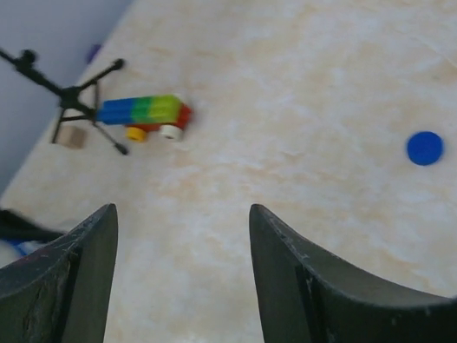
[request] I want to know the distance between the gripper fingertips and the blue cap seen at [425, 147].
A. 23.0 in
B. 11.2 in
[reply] B
